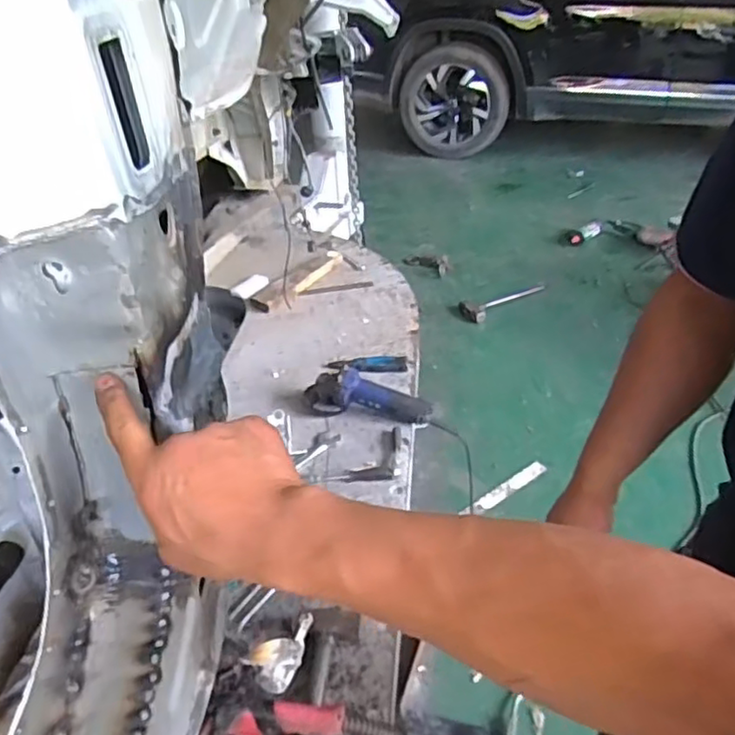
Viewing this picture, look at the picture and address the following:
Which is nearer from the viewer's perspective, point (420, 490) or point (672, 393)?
point (672, 393)

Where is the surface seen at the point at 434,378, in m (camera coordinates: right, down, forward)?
(0.258, 0.042, 2.492)

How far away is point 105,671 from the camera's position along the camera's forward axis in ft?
1.57

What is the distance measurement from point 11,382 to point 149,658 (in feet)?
0.75

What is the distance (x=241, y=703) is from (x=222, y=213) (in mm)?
1038

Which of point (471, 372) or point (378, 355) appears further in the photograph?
point (471, 372)

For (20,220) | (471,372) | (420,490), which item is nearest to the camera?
(20,220)

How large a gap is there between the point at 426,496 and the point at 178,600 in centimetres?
156.4

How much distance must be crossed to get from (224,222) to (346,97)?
1423 millimetres

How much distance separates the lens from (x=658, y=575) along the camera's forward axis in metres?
0.28

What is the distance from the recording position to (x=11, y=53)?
1.076 feet

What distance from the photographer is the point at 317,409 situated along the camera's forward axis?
146.6 cm

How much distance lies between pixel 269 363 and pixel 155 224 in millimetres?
1241

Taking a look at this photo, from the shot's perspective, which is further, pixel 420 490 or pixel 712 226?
pixel 420 490

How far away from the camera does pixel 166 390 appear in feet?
1.48

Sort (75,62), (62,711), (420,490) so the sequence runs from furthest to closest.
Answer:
(420,490), (62,711), (75,62)

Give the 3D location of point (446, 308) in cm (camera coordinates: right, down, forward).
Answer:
(35.0, -25.9, 286.9)

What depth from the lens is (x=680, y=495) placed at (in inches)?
70.42

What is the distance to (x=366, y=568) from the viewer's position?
0.33 metres

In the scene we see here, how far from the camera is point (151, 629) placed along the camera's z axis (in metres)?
0.49

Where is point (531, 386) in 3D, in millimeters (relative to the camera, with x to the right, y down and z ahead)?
(592, 67, 2351)

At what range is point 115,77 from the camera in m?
0.38

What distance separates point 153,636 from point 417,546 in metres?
0.27
